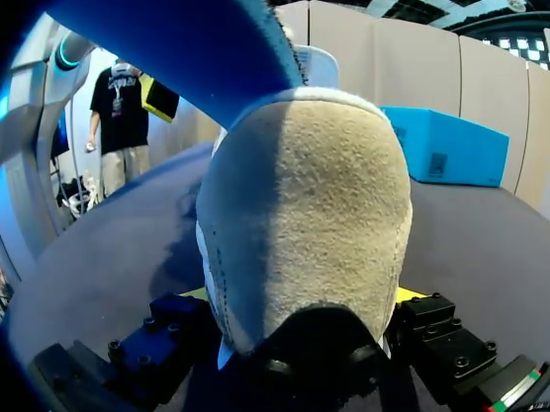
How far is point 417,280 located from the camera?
0.422 feet

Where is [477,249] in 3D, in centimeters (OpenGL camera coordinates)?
(21.5, -4.7, -14.0)

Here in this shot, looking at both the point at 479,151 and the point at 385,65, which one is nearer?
the point at 479,151

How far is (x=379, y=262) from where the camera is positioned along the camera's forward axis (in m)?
0.058

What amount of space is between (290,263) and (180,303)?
5.4cm

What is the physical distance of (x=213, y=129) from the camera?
6.280 feet

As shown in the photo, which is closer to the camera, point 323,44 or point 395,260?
point 395,260

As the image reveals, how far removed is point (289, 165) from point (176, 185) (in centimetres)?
36.3

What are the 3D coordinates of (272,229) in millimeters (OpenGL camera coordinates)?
(-1, -6, -57)

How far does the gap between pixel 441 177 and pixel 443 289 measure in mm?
301

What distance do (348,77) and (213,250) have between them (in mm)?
1828

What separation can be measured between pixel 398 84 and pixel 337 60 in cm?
55.8

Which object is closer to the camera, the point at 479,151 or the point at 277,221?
the point at 277,221

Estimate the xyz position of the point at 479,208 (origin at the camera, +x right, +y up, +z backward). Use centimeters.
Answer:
(32.5, -0.3, -21.4)

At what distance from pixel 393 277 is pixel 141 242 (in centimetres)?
23.9

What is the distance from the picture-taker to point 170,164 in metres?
0.529

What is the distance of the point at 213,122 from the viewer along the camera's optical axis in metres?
1.877

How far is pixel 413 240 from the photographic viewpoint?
17.4 centimetres

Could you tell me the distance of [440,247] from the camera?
157mm

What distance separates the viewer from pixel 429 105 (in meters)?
1.289

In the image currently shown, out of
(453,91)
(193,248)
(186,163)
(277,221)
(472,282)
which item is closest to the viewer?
(277,221)

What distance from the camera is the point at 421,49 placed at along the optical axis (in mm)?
1073

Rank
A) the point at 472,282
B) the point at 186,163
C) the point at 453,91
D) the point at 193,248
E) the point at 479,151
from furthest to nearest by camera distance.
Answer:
the point at 453,91 → the point at 186,163 → the point at 479,151 → the point at 193,248 → the point at 472,282
